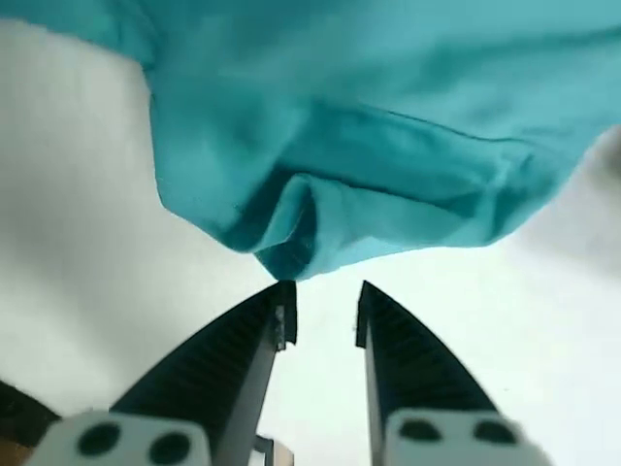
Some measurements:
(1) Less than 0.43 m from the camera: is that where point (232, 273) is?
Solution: yes
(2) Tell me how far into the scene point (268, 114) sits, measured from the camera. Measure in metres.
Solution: 0.142 m
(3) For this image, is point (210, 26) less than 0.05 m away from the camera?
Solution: no
